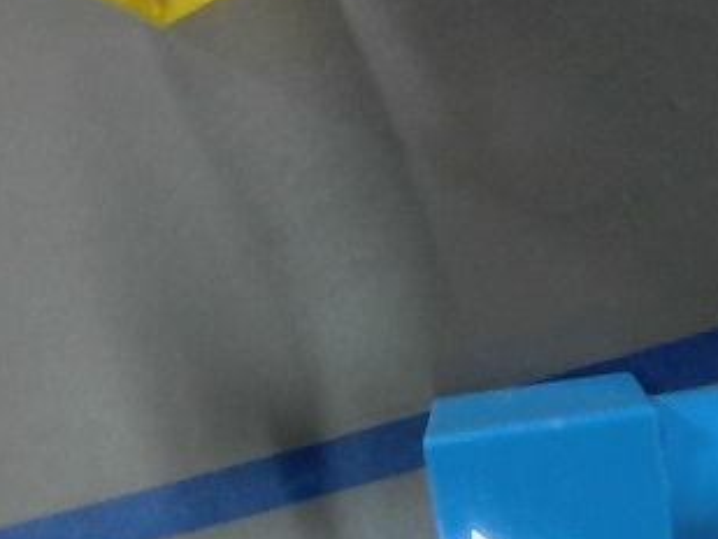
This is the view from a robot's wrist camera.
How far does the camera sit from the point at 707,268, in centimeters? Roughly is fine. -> Around 17 cm.
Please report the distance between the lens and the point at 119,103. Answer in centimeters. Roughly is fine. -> 19 cm.
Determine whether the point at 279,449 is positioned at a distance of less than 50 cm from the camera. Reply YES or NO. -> YES
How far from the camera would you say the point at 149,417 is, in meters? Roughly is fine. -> The point at 149,417 sits about 0.19 m away.
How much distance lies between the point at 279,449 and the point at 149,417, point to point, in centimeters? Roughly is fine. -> Best guess: 2 cm.
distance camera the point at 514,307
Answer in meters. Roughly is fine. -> That's 0.18 m.
